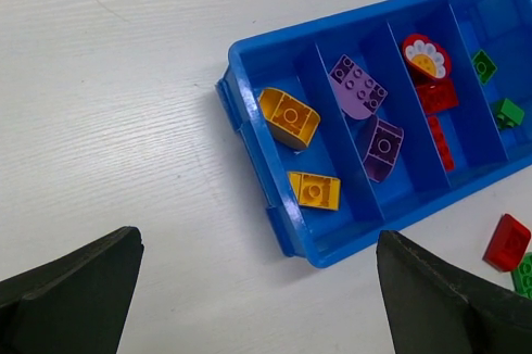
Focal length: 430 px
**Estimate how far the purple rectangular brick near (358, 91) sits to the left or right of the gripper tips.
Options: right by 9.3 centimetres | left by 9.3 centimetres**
right by 9.3 centimetres

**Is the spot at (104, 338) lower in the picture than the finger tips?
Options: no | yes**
yes

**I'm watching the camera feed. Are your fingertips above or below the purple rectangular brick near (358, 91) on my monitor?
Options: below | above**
below

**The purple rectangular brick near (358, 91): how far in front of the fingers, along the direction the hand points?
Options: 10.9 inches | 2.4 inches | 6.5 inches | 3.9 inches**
10.9 inches

